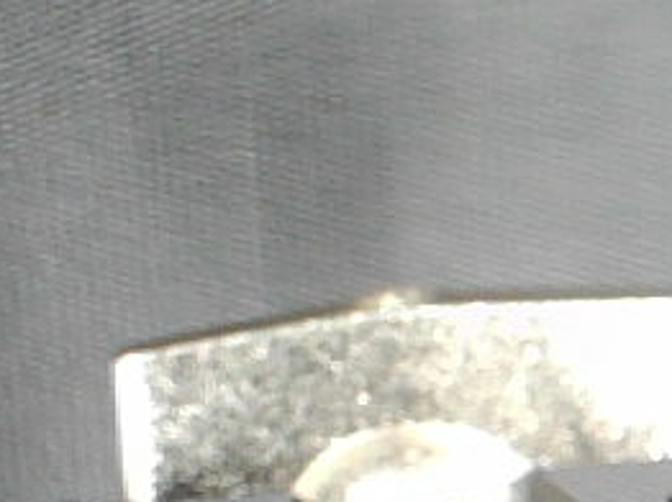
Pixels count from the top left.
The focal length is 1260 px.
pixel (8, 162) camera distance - 8.5 inches
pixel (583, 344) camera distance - 4.6 inches
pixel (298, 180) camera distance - 8.3 inches
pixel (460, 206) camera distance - 8.3 inches
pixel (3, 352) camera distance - 8.7 inches
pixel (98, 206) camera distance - 8.5 inches
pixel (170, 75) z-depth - 8.3 inches
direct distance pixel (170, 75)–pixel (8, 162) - 1.2 inches
